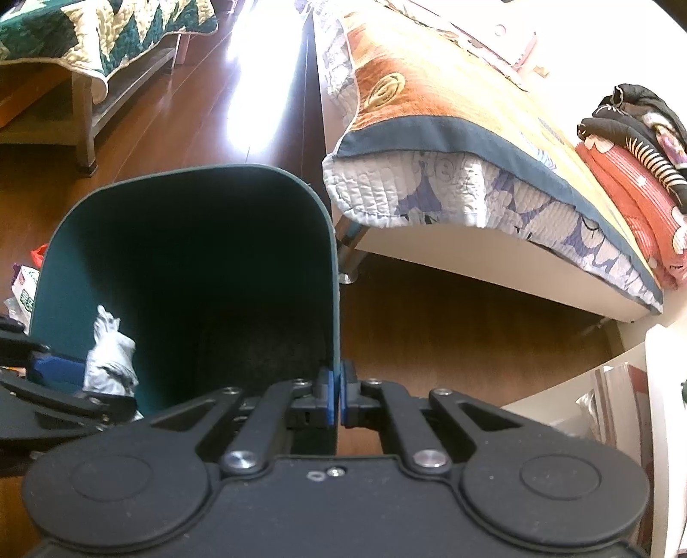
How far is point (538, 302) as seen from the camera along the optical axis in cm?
97.8

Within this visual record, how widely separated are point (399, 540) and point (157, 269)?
0.897 ft

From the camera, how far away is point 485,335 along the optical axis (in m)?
0.770

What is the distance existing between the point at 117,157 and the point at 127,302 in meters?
0.573

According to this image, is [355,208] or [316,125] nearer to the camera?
[355,208]

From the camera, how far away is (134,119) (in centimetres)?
64.0

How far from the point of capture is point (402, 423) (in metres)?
0.072

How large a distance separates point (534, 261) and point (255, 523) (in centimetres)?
63.2

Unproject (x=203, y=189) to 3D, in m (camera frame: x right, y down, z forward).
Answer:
(-0.081, -0.064, 0.173)

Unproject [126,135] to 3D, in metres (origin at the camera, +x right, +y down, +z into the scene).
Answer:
(-0.540, -0.410, 0.605)

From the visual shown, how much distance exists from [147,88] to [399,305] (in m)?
1.006

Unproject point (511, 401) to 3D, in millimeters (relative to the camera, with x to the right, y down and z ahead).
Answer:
(441, 268, 703)

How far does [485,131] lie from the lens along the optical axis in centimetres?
32.0

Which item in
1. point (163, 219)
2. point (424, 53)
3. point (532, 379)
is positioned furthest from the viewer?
point (532, 379)

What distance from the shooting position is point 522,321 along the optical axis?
879 millimetres

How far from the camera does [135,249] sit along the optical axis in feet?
0.716

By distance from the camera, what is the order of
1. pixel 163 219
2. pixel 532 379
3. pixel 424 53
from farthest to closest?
pixel 532 379 > pixel 424 53 > pixel 163 219

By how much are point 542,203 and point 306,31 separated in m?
1.970

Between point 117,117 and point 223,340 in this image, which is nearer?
point 223,340

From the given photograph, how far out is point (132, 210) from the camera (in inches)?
7.32

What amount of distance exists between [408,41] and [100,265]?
0.655m

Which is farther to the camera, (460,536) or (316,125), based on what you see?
(316,125)

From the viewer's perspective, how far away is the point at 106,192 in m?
0.166
